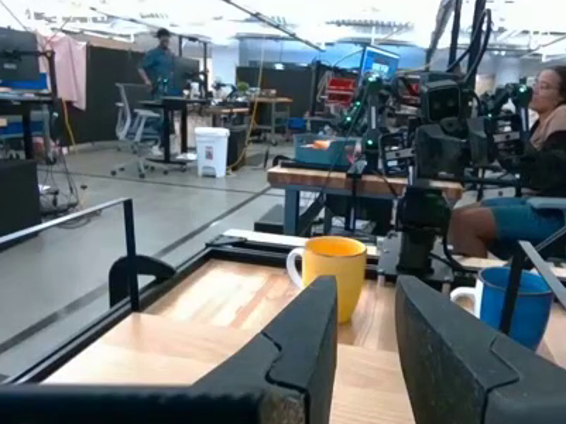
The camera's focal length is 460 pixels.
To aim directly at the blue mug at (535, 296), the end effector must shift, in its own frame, down.
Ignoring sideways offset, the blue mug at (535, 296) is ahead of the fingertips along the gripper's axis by 13 in.
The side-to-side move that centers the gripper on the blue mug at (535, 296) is 8 in right.
